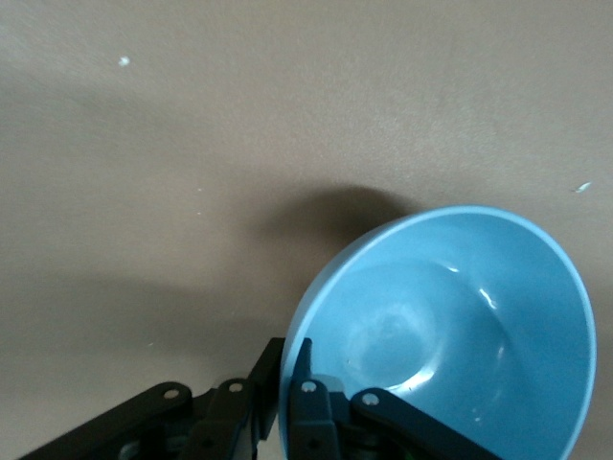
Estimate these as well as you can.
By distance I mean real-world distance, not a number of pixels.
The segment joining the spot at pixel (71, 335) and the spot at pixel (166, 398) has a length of 7.8 cm.
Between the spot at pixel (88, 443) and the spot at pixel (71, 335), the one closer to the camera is the spot at pixel (88, 443).
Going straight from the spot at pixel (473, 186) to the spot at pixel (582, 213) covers 7.0 cm.
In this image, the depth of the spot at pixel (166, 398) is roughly 10.9 cm.
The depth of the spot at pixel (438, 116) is 16.7 cm.
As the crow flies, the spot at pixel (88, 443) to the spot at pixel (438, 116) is 17.1 cm.
